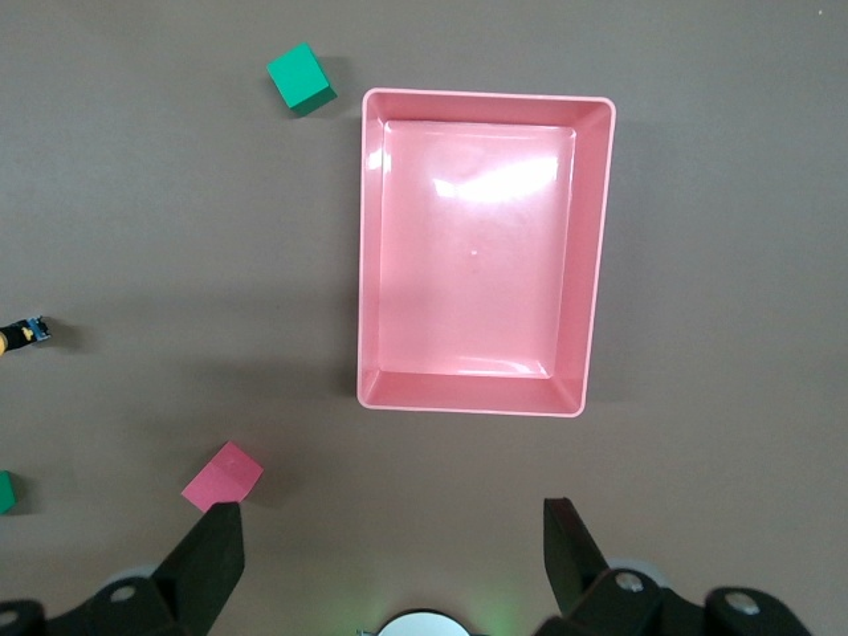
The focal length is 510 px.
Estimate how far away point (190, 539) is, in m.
0.125
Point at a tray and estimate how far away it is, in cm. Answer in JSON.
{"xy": [473, 396], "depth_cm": 57.8}
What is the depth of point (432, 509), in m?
0.678
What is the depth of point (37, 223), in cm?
60.8
